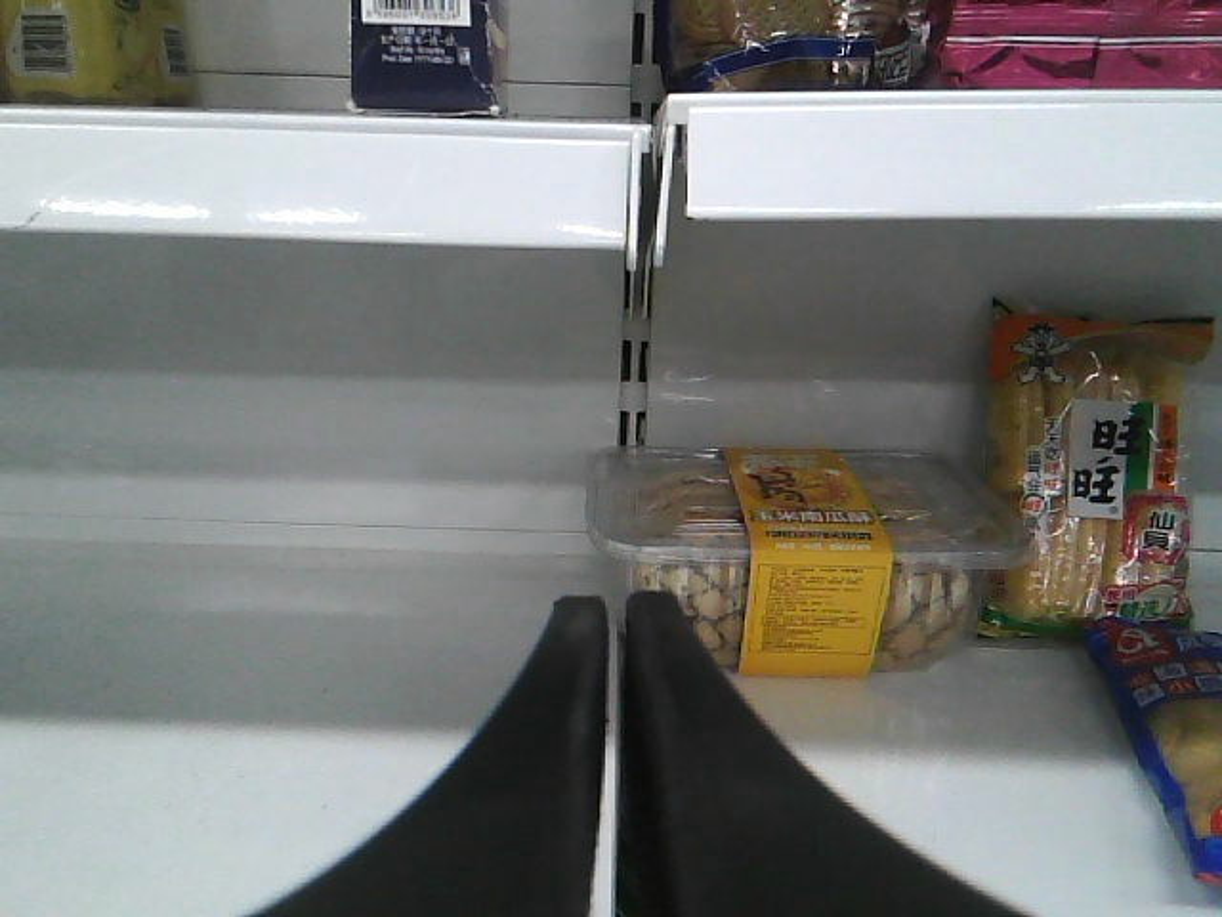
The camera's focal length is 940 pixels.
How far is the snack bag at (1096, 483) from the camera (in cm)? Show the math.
Real span: about 17.8 cm
Opposite edges: (1092, 619), (1101, 321)
Apparent span = sqrt((1101 - 1092)^2 + (619 - 321)^2) = 298 px
Depth = focal length * real span / apparent span = 940 * 17.8 / 298 = 56.1 cm
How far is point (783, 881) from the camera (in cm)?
6.2
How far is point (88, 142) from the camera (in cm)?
25.0
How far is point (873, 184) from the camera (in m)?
0.237
